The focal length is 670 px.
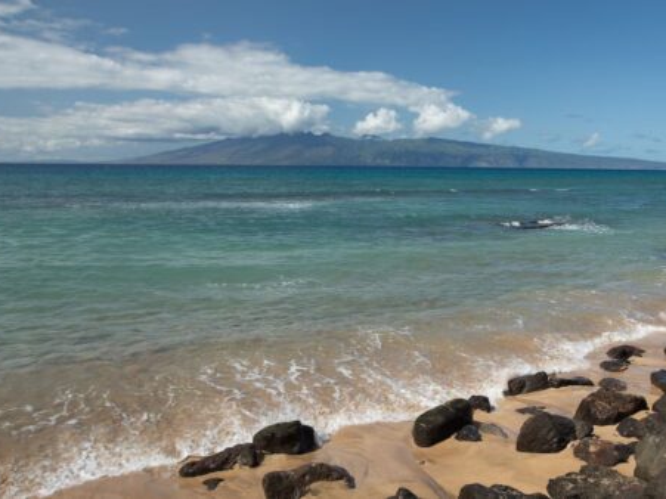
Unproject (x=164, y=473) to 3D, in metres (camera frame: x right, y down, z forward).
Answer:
(-1.93, 2.58, 7.87)

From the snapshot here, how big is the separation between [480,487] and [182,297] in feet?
36.1

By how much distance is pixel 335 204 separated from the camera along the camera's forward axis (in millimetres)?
53065

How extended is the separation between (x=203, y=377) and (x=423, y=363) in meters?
3.61

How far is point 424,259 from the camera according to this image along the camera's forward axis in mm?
22983

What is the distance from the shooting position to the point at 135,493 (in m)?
7.44

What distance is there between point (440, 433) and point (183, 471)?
313cm

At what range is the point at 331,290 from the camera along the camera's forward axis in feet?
56.3

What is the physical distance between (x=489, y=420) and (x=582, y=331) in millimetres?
5350

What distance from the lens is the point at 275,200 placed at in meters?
59.4

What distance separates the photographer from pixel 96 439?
341 inches

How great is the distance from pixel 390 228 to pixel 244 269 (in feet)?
48.1

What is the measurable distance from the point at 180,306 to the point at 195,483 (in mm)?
8114

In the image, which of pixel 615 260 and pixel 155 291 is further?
pixel 615 260

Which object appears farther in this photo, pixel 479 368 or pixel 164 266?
pixel 164 266

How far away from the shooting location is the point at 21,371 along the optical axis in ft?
35.7

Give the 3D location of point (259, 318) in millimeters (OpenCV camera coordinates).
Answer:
(-1544, 1445, 14248)

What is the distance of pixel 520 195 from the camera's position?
236 ft

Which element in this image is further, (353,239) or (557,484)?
(353,239)

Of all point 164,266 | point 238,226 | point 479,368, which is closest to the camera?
point 479,368

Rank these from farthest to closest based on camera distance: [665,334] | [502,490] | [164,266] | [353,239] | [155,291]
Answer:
1. [353,239]
2. [164,266]
3. [155,291]
4. [665,334]
5. [502,490]

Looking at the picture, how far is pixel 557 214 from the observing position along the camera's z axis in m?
45.6

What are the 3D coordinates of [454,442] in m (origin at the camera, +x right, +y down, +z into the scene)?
(1.53, 2.44, 8.41)
